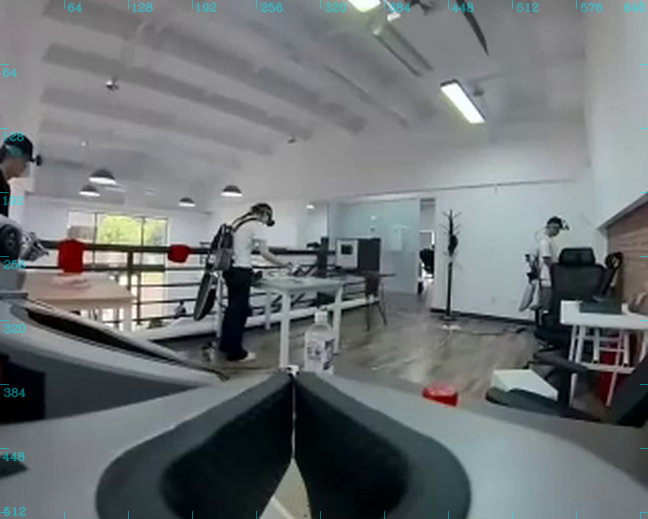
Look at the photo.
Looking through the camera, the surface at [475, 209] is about 4.76m away.
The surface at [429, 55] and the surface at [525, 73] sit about 1.69m from each other.
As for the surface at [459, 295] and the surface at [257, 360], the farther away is the surface at [459, 295].
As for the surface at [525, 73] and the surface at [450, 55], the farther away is the surface at [525, 73].
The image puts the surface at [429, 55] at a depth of 2.32m.
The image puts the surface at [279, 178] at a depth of 7.07m.
